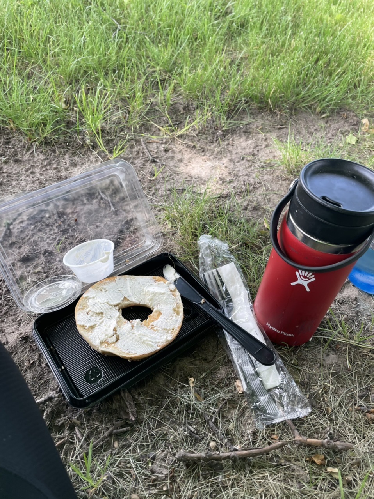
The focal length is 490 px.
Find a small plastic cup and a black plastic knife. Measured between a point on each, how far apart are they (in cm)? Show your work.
Small plastic cup: pixel (91, 260), depth ≈ 56.6 cm
Black plastic knife: pixel (221, 319), depth ≈ 49.5 cm
Gap in the image plane ≈ 15.7 cm
Depth gap = 56.6 - 49.5 = 7.1 cm
Straight-line distance = sqrt(gap in the image plane^2 + depth gap^2) = sqrt(15.7^2 + 7.1^2) = 17.2 cm
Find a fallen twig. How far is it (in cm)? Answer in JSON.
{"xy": [261, 450], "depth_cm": 44.4}
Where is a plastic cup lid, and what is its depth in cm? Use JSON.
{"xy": [53, 294], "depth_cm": 54.7}
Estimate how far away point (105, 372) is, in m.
0.48
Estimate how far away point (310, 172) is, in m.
0.42
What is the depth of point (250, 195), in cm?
68.2
